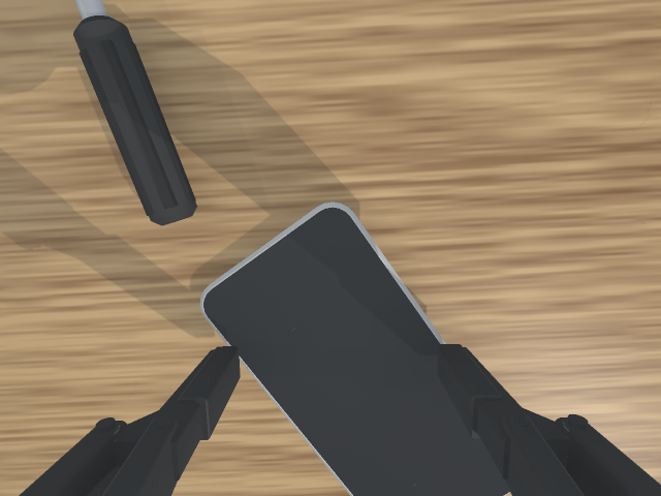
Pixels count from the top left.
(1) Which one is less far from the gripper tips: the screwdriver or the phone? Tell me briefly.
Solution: Closer one's the phone.
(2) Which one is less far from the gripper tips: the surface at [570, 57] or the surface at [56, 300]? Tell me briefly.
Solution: Closer one's the surface at [56, 300].
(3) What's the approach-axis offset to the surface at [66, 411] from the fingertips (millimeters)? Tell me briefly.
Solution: 14 mm.
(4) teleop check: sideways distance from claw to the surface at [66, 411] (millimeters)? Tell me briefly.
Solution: Roughly 126 mm left.
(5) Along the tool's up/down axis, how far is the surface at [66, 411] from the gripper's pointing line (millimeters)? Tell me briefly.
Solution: Nudge it 33 mm down.
